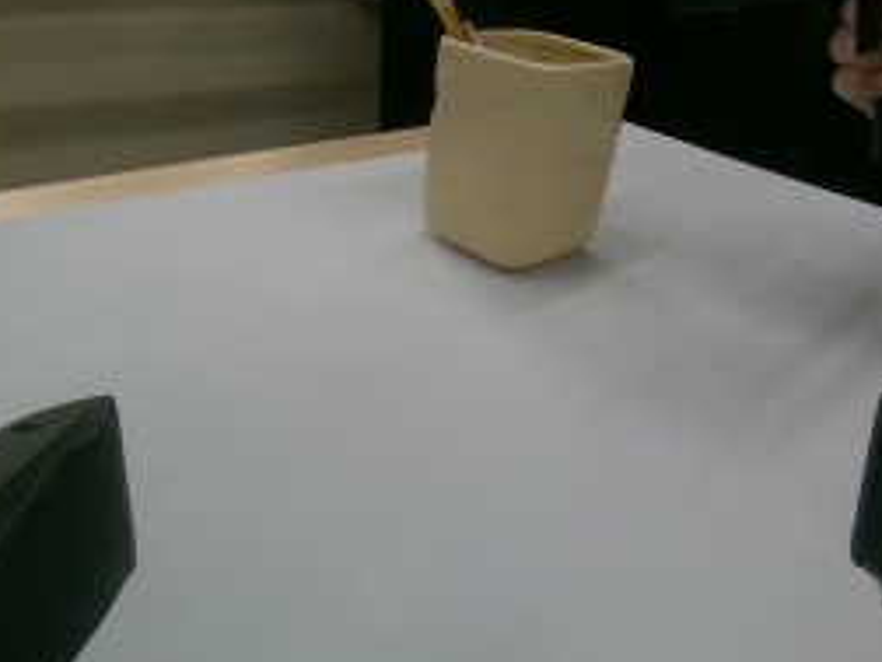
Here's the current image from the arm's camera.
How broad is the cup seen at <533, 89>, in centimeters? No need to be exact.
10 cm
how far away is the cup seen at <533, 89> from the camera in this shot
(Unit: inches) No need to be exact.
14 in
